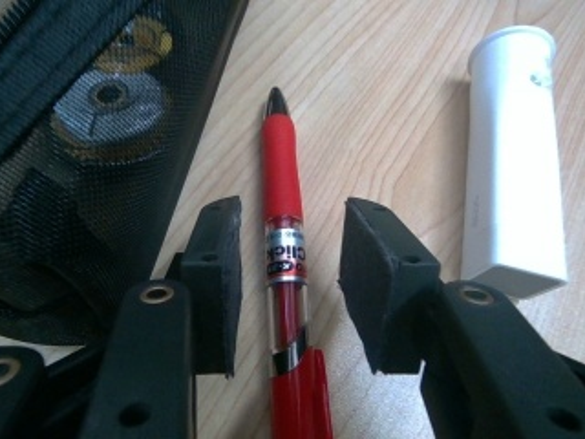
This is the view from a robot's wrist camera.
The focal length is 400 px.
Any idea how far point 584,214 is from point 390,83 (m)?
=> 0.080 meters
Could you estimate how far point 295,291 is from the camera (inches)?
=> 4.2 inches
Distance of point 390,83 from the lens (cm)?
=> 15.8 centimeters
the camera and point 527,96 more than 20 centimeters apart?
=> no
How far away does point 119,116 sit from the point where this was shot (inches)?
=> 2.5 inches
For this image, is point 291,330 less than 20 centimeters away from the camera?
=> yes
